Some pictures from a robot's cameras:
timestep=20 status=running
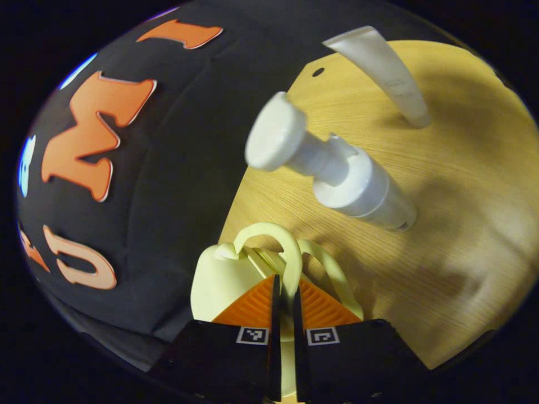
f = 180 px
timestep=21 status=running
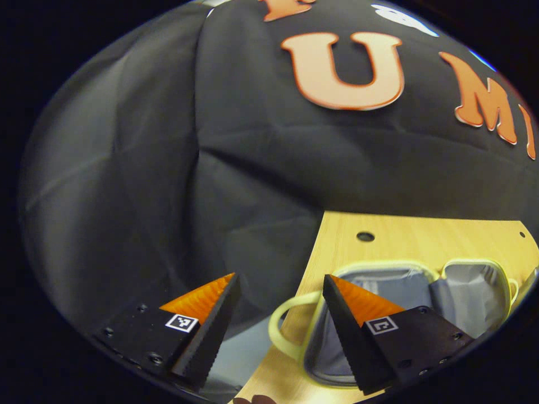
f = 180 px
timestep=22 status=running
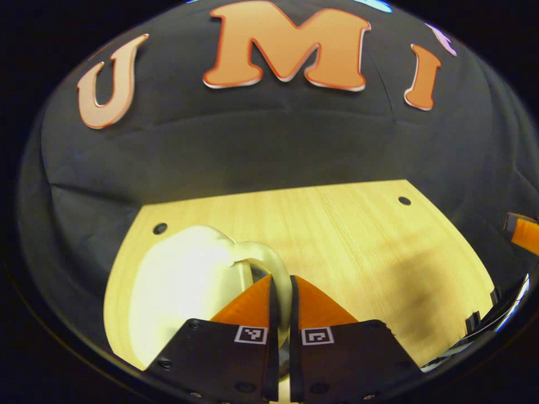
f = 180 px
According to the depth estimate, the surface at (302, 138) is 44 centimeters from the camera.
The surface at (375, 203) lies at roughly 56 centimeters from the camera.
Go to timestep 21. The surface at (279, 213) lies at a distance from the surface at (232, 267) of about 31 centimeters.
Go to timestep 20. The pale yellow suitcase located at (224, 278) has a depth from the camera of 18 centimeters.
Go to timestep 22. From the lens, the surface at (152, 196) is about 54 centimeters away.
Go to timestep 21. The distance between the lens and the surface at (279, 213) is 57 centimeters.
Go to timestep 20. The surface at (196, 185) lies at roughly 54 centimeters from the camera.
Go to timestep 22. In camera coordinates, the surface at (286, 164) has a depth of 50 centimeters.
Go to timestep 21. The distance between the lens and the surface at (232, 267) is 64 centimeters.
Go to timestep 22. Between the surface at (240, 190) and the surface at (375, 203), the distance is 47 centimeters.
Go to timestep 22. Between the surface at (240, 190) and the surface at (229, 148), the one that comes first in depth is the surface at (229, 148).
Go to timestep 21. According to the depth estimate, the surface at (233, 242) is 61 centimeters from the camera.
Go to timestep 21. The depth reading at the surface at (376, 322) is 6 centimeters.
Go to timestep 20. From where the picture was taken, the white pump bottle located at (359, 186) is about 10 centimeters away.
